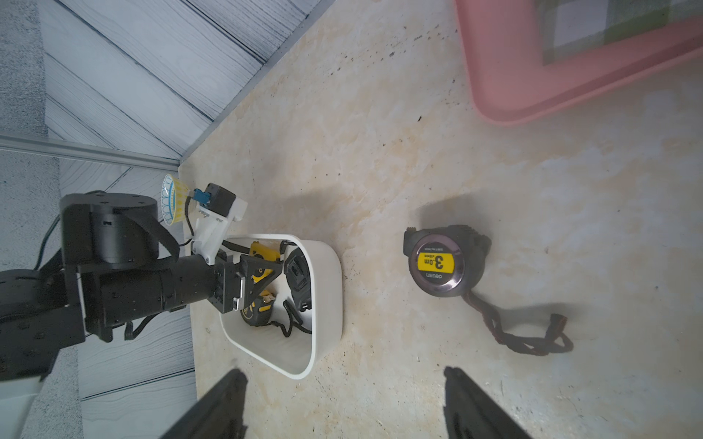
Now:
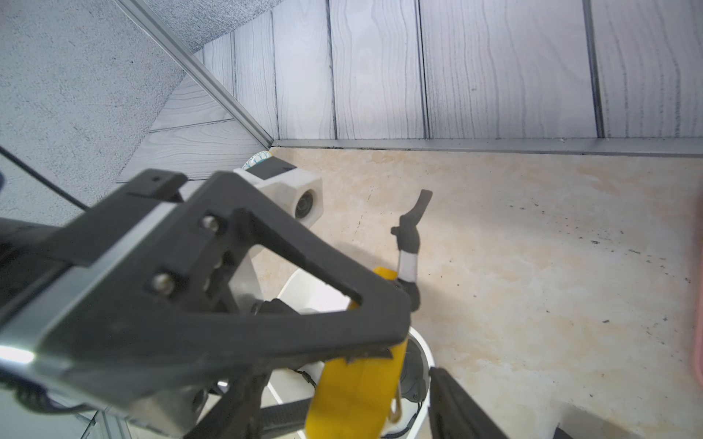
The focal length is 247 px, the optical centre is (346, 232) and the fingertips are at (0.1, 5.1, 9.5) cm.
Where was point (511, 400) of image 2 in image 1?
[387, 235]
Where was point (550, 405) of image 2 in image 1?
[410, 218]
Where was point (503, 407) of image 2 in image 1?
[385, 245]
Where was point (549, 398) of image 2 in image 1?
[407, 213]
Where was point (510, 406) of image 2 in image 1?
[388, 241]
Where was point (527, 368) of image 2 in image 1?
[388, 203]
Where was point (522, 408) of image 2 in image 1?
[395, 235]
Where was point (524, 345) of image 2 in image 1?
[380, 186]
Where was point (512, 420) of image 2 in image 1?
[393, 250]
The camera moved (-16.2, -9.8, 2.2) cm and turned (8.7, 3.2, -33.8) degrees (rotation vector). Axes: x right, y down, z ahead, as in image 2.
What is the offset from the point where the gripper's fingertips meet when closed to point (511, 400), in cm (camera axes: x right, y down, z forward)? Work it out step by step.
In image 1: (387, 235)
Lens distortion: small
With the camera's turn undone = (387, 235) rotated by (-8.7, -3.2, 33.8) degrees = (355, 289)
Disparity in x = 355 - 511 = -156 px
Pixels from centre = 355 - 346 = 9 px
Depth = (focal length * move right - pixels from centre * move ahead) / disparity = (247 * (-16.2) - 9 * 2.2) / (-156) = (-4001.4 - 19.8) / (-156) = -4021.2 / (-156) = 25.8 cm
Right of the camera ≈ 17.3 cm
Down from the camera ≈ 16.4 cm
Offset = (right, down, depth) - fingertips = (17.3, 16.4, 25.8) - (0.1, 5.1, 9.5) = (17.2, 11.3, 16.3) cm
Between the fingers? no
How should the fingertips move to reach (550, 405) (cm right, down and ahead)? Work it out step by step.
In image 1: (410, 218)
Lens distortion: small
With the camera's turn undone = (410, 218) rotated by (-8.7, -3.2, 33.8) degrees = (383, 288)
Disparity in x = 383 - 550 = -167 px
Pixels from centre = 383 - 346 = 37 px
Depth = (focal length * move right - pixels from centre * move ahead) / disparity = (247 * (-16.2) - 37 * 2.2) / (-167) = (-4001.4 - 81.4) / (-167) = -4082.8 / (-167) = 24.4 cm
Right of the camera ≈ 20.3 cm
Down from the camera ≈ 15.9 cm
Offset = (right, down, depth) - fingertips = (20.3, 15.9, 24.4) - (0.1, 5.1, 9.5) = (20.2, 10.8, 14.9) cm
Between the fingers? no
